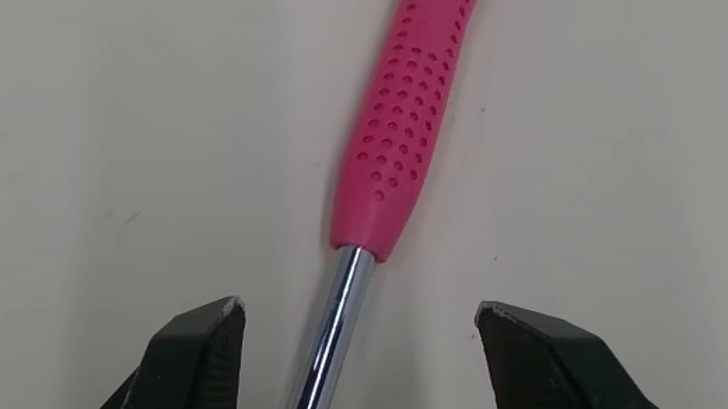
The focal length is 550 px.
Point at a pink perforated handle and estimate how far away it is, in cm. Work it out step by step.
Position in the image: (387, 158)
Edges: (373, 79), (445, 102)
Apparent size = sqrt((445 - 373)^2 + (102 - 79)^2) = 76 px
True size: about 2.0 cm
Depth = focal length * true size / apparent size = 550 * 2.0 / 76 = 14.5 cm
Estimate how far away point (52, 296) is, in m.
0.13
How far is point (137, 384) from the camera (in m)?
0.07
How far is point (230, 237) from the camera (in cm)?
13.8
